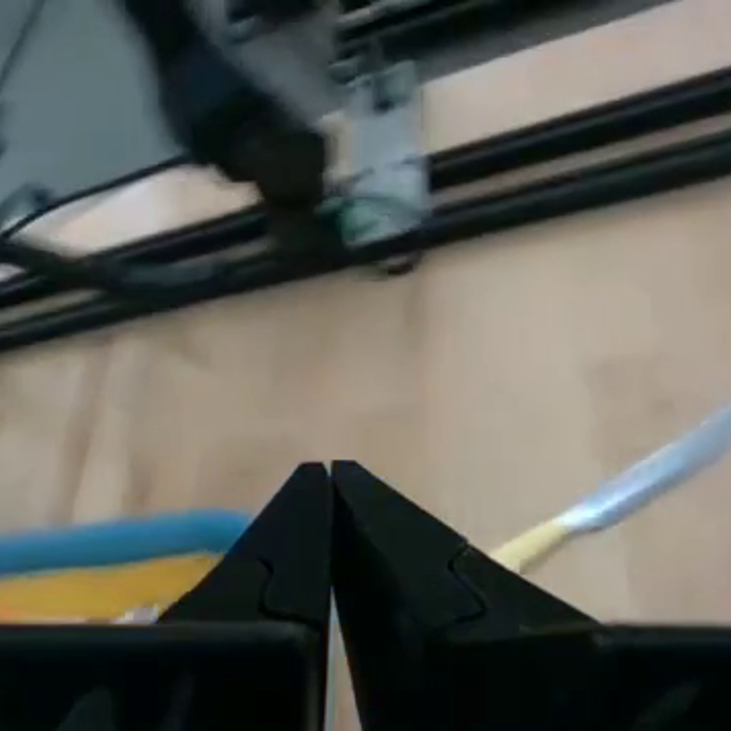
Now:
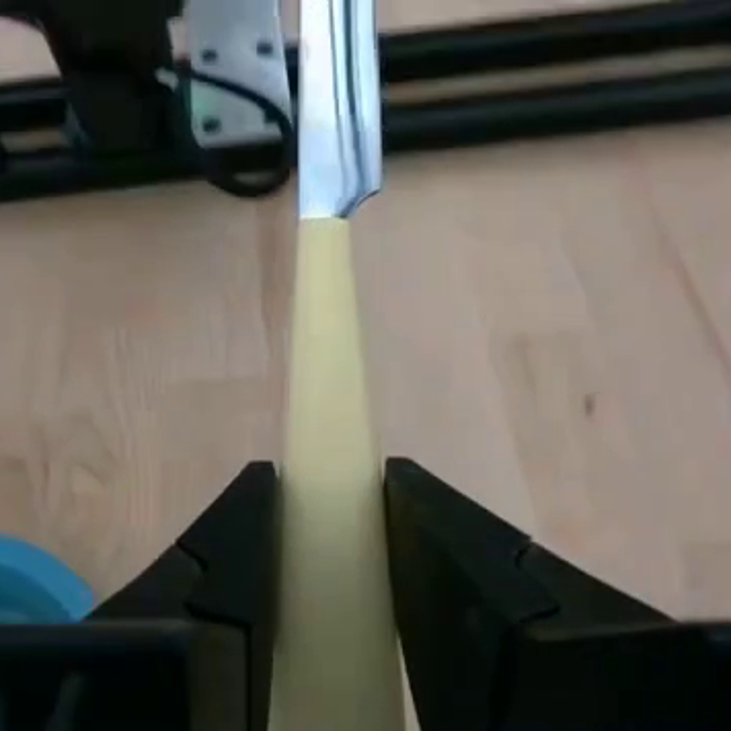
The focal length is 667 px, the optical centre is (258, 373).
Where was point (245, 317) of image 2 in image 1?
[394, 361]
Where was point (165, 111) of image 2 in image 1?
[331, 222]
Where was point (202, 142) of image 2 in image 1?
[358, 240]
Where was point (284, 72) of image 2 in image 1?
[422, 178]
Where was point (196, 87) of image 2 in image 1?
[353, 202]
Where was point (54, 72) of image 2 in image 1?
[258, 200]
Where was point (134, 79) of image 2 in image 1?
[301, 208]
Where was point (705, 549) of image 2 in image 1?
out of view
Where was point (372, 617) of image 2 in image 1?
moved
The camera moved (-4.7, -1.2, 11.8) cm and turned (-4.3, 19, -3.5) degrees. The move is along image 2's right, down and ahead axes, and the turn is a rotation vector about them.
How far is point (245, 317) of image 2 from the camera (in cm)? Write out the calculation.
In image 1: (394, 361)
Lens distortion: small
Corrected for the turn = (394, 361) rotated by (4.3, -19, 3.5) degrees = (173, 312)
Shift in x = 173 - 245 = -72 px
Pixels from centre = 173 - 258 = -85 px
Depth = (focal length · move right - pixels from centre · move ahead) / shift = (667 · (-4.7) - (-85) · 11.8) / (-72) = (-3134.9 - (-1003)) / (-72) = -2131.9 / (-72) = 29.6 cm
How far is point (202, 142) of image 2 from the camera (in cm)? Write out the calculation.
In image 1: (358, 240)
Lens distortion: small
Corrected for the turn = (358, 240) rotated by (4.3, -19, 3.5) degrees = (144, 186)
Shift in x = 144 - 202 = -58 px
Pixels from centre = 144 - 258 = -114 px
Depth = (focal length · move right - pixels from centre · move ahead) / shift = (667 · (-4.7) - (-114) · 11.8) / (-58) = (-3134.9 - (-1345.2)) / (-58) = -1789.7 / (-58) = 30.9 cm
